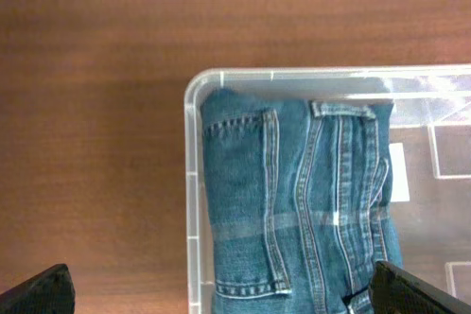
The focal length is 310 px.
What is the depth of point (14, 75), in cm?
40.7
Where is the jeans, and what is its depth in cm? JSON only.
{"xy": [297, 169], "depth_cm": 27.4}
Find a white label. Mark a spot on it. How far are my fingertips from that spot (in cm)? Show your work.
Where the fingertips would meet: at (222, 280), depth ≈ 9.5 cm
White label: at (400, 195), depth ≈ 38.6 cm
Ahead = object depth - fingertip depth = 38.6 - 9.5 = 29.1 cm
Right of the fingertips ≈ 22.3 cm
Down from the fingertips ≈ -0.3 cm
Distance = sqrt(ahead^2 + right^2 + down^2) = sqrt(29.1^2 + 22.3^2 + (-0.3)^2) = 36.7 cm
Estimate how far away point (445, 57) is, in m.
0.419
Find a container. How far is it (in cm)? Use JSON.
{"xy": [460, 109], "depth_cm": 35.2}
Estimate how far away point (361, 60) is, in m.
0.417
